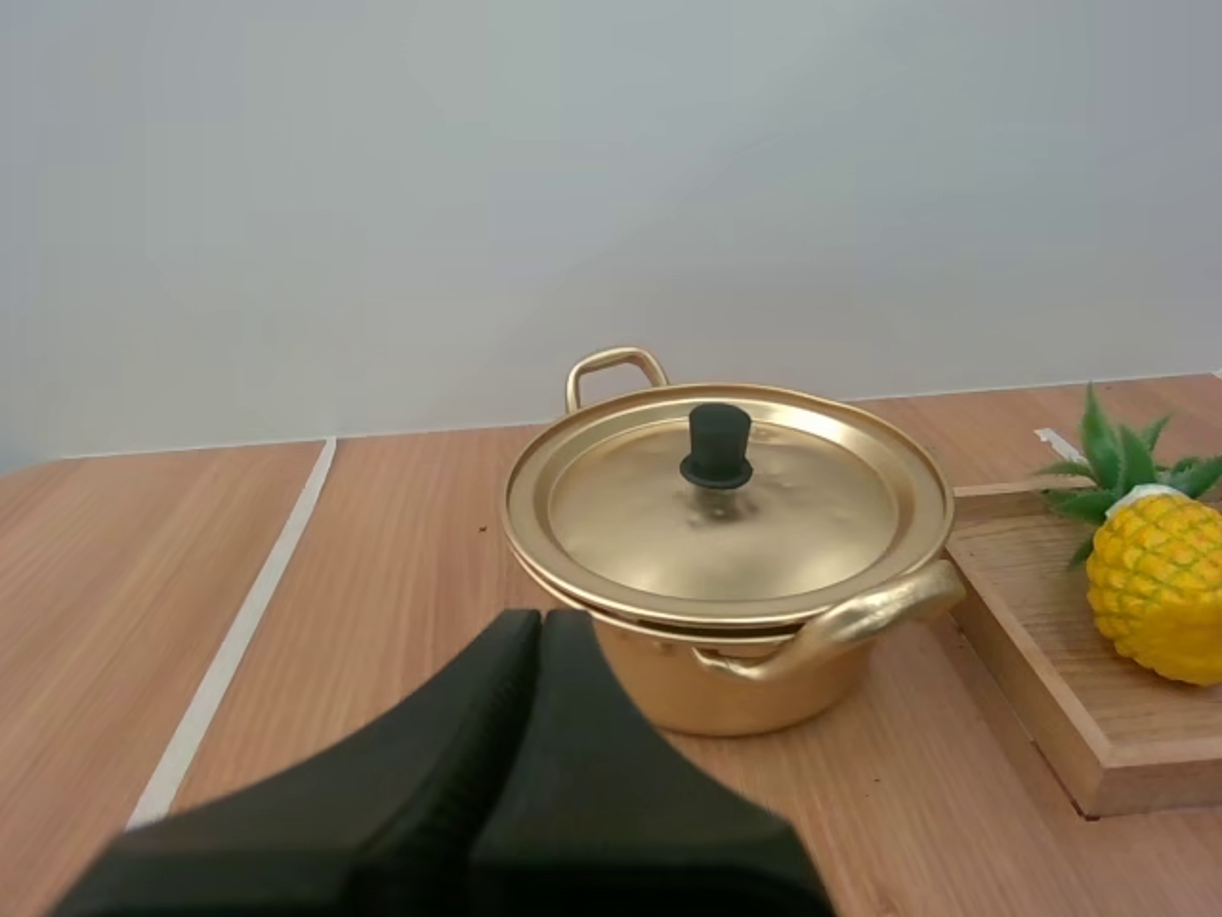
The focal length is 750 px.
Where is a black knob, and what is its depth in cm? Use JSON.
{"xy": [718, 467], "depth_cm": 27.7}
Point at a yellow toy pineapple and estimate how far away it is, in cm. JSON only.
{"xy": [1152, 554], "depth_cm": 25.8}
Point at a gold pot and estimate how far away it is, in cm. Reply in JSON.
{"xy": [739, 533], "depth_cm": 25.8}
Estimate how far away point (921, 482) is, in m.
0.281
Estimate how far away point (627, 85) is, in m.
0.397
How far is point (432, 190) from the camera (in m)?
0.417
